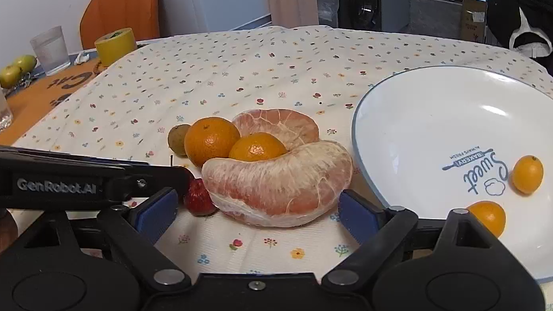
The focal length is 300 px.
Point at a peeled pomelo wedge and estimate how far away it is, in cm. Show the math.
Position in the image: (284, 191)
Edge pixels: (211, 199), (352, 176)
Apparent span = sqrt((352 - 211)**2 + (199 - 176)**2) = 143 px
Real span ~ 8.3 cm
Distance from the camera = focal length * real span / apparent span = 300 * 8.3 / 143 = 17.4 cm
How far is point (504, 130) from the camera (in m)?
0.182
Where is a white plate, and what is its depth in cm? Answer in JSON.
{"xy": [441, 137], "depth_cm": 19.8}
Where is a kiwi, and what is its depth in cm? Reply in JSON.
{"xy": [176, 135], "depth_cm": 23.5}
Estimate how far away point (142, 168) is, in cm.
14.0
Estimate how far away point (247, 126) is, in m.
0.237
